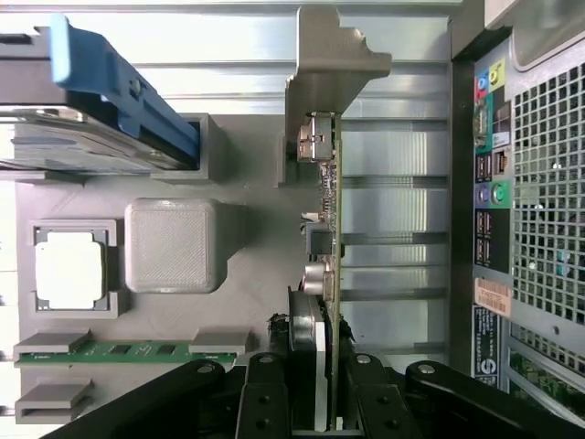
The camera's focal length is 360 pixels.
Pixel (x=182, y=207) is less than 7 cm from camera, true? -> no
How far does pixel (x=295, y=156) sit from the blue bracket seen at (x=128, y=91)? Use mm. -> 120
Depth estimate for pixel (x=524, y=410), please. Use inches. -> 3.3
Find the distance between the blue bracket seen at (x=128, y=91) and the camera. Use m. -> 0.114
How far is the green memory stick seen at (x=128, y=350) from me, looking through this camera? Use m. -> 0.234
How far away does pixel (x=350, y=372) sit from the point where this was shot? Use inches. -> 4.0
